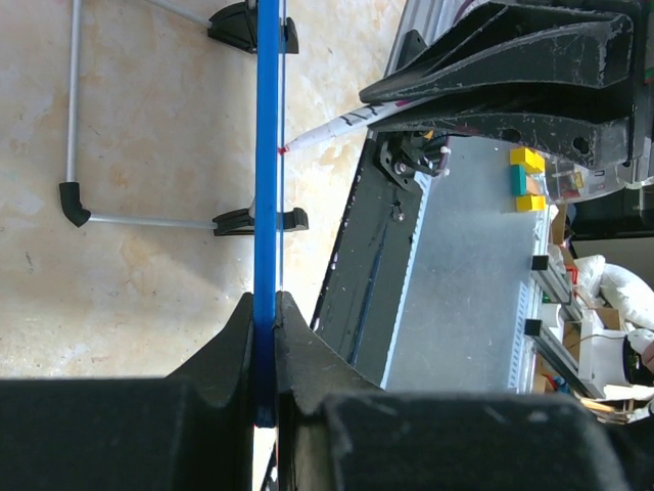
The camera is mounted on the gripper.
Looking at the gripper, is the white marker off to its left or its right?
Right
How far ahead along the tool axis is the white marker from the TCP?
0.132 meters
